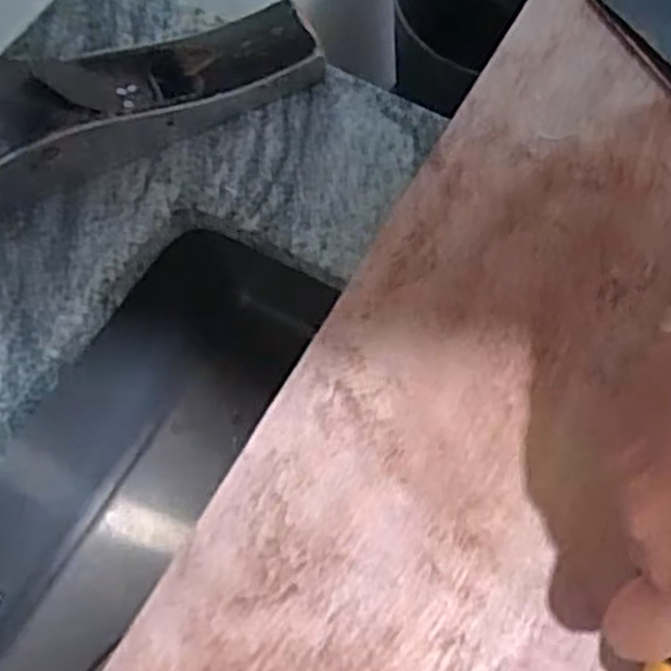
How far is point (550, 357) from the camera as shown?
0.39 metres

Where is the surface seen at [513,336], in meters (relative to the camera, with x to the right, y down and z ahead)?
(0.083, -0.001, 0.390)

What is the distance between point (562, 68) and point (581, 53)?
0.02m

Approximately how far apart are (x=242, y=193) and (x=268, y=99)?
0.06 metres

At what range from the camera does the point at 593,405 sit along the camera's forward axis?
375mm

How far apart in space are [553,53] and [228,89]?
7.08 inches

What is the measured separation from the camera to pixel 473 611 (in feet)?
1.16

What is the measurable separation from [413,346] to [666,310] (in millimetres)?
121

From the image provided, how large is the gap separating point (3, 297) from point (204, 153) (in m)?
0.12

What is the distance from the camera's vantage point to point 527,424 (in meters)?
0.38

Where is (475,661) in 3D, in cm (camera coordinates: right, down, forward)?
(5.7, 12.5, 34.7)

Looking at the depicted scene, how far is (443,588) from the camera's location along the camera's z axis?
35.7 cm

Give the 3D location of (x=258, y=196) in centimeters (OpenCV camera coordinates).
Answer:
(-3.9, -7.4, 44.5)

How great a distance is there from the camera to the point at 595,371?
38.1 cm

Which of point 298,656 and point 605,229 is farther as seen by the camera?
point 605,229

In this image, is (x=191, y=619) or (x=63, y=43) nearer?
(x=191, y=619)

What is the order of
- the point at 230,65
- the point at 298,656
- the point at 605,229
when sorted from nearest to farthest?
the point at 298,656
the point at 605,229
the point at 230,65

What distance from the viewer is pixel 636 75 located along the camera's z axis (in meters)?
0.43

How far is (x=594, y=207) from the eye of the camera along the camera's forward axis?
40.7 centimetres

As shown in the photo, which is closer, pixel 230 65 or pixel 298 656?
pixel 298 656

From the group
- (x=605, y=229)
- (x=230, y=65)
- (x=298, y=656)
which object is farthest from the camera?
(x=230, y=65)

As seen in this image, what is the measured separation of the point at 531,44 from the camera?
448 millimetres

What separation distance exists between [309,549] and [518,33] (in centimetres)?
29.2
